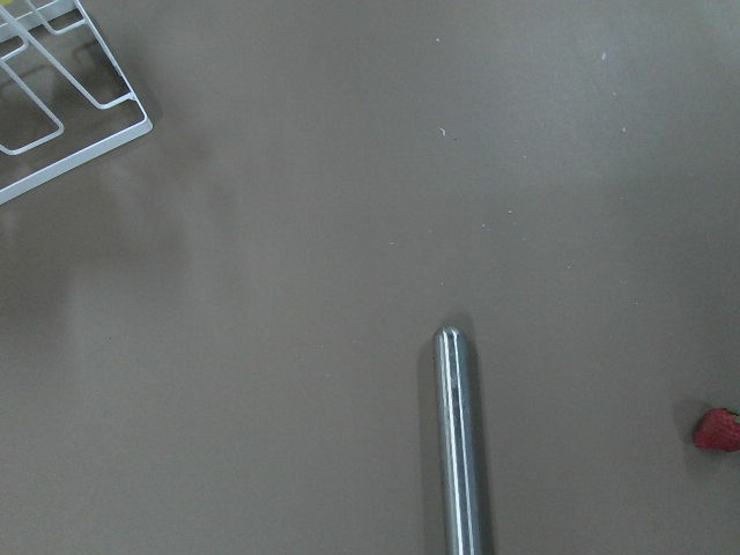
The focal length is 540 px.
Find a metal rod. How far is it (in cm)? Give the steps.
Location: (451, 346)
Edges: (441, 442), (472, 440)
Size in the image = √((472 - 441)² + (442 - 440)²) = 31 px
True size ≈ 2.1 cm
Depth = focal length · true size / size in the image = 540 · 2.1 / 31 = 36.6 cm
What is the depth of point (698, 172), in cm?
44.5
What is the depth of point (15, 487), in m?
0.348
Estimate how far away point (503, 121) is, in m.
0.441
